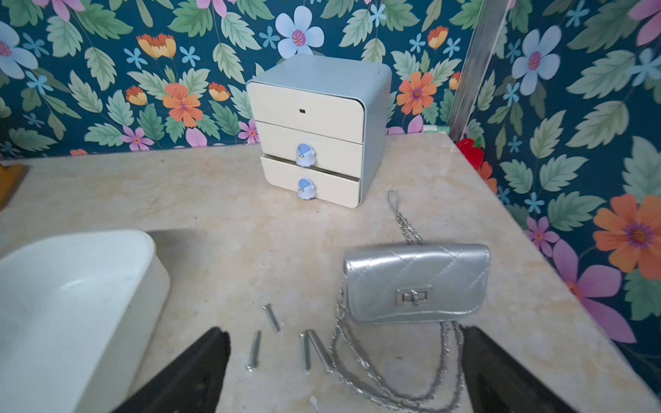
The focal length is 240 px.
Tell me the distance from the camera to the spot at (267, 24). 42.0cm
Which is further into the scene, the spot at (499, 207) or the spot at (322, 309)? the spot at (499, 207)
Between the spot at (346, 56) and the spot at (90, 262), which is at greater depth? the spot at (346, 56)
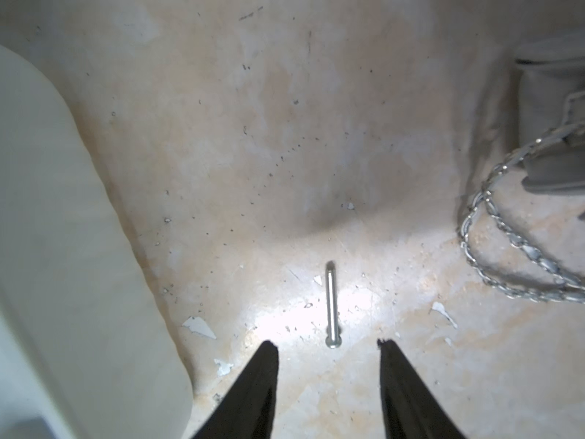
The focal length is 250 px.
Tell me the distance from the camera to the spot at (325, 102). 11.9cm
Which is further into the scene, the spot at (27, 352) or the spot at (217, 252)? the spot at (217, 252)
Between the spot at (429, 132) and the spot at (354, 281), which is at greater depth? the spot at (354, 281)
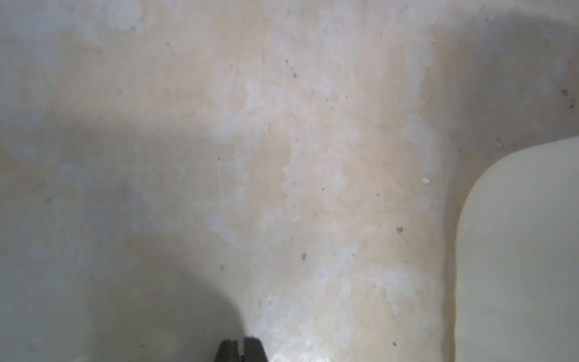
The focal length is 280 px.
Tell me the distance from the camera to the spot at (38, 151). 7.2cm
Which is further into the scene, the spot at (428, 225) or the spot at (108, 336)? the spot at (428, 225)
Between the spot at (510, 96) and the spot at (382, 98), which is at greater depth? the spot at (510, 96)
